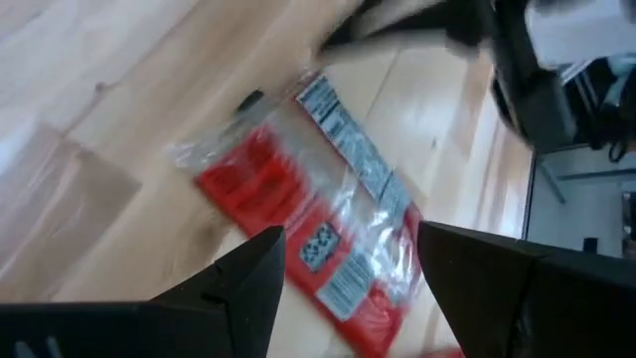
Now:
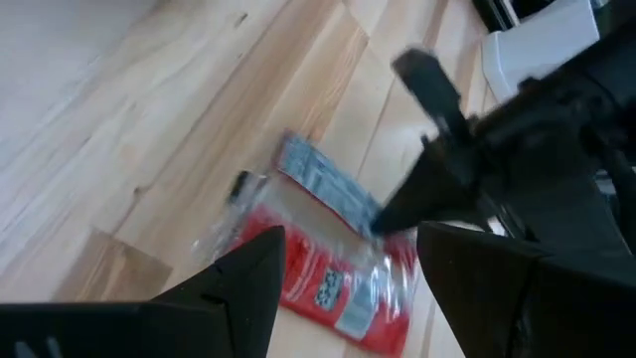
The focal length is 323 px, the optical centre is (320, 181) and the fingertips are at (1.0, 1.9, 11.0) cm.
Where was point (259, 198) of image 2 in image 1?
[266, 119]
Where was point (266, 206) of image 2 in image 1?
[271, 128]
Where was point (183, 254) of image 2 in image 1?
[158, 168]
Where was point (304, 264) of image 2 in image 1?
[298, 206]
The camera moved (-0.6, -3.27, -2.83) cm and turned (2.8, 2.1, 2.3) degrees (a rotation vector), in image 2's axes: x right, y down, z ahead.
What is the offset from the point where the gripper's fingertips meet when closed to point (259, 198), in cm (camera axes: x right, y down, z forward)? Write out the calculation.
Same point in image 1: (266, 119)
Lens distortion: small
Corrected for the turn = (266, 119) rotated by (-2.8, -2.1, -2.3) degrees = (252, 137)
Disparity in y = 137 - 198 = -61 px
Pixels from centre = 137 - 181 = -44 px
Depth = (focal length × move down - pixels from centre × move ahead) / disparity = (323 × (-3.27) - (-44) × (-2.83)) / (-61) = (-1056.21 - 124.52) / (-61) = -1180.73 / (-61) = 19.4 cm
Right of the camera = (x - centre x) × depth / focal length = (259 - 320) × 19.4 / 323 = -3.7 cm
Down from the camera = (y - centre y) × depth / focal length = (198 - 181) × 19.4 / 323 = 1.0 cm
From the fingertips = (right, down, depth) - fingertips = (-3.7, 1.0, 19.4) - (1.0, 1.9, 11.0) = (-4.7, -0.9, 8.4) cm
If I closed now, would that point be between the fingertips? no
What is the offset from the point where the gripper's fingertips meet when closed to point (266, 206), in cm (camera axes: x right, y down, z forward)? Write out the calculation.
Same point in image 1: (271, 128)
Lens distortion: small
Corrected for the turn = (271, 128) rotated by (-2.8, -2.1, -2.3) degrees = (257, 146)
Disparity in y = 146 - 206 = -60 px
Pixels from centre = 146 - 181 = -35 px
Depth = (focal length × move down - pixels from centre × move ahead) / disparity = (323 × (-3.27) - (-35) × (-2.83)) / (-60) = (-1056.21 - 99.05) / (-60) = -1155.26 / (-60) = 19.3 cm
Right of the camera = (x - centre x) × depth / focal length = (266 - 320) × 19.3 / 323 = -3.2 cm
Down from the camera = (y - centre y) × depth / focal length = (206 - 181) × 19.3 / 323 = 1.5 cm
From the fingertips = (right, down, depth) - fingertips = (-3.2, 1.5, 19.3) - (1.0, 1.9, 11.0) = (-4.2, -0.4, 8.3) cm
If I closed now, would that point be between the fingertips? no
